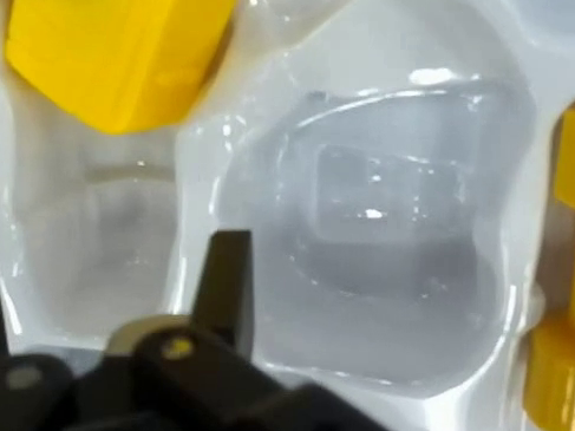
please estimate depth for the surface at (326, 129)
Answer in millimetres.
195

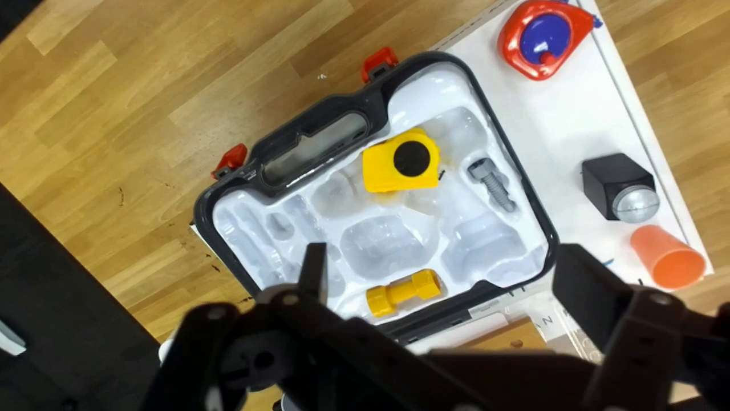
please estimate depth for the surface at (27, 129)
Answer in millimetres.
535

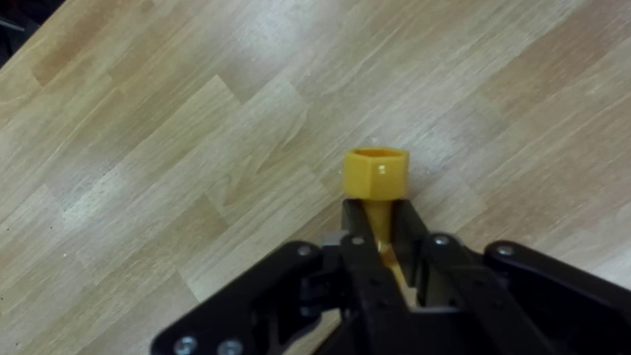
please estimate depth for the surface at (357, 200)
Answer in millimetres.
164

